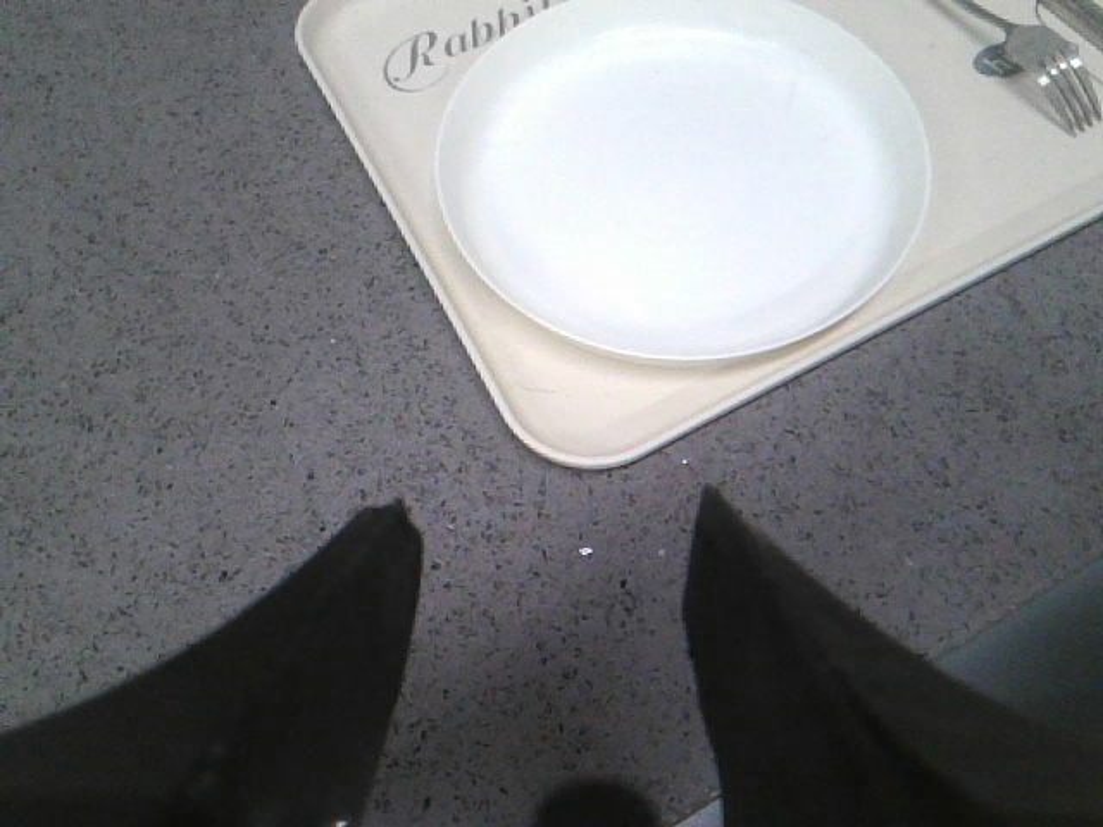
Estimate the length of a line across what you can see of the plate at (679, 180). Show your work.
True size ~ 18.3 cm
Opposite edges: (436, 180), (929, 180)
Apparent size = 929 - 436 = 493 px
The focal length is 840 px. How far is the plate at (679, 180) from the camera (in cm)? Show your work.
Distance from the camera = focal length * true size / apparent size = 840 * 18.3 / 493 = 31.2 cm
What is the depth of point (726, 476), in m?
0.280
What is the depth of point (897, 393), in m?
0.290
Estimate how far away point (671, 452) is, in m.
0.285
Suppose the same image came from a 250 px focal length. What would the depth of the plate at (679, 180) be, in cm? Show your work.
Distance from the camera = focal length * true size / apparent size = 250 * 18.3 / 493 = 9.3 cm
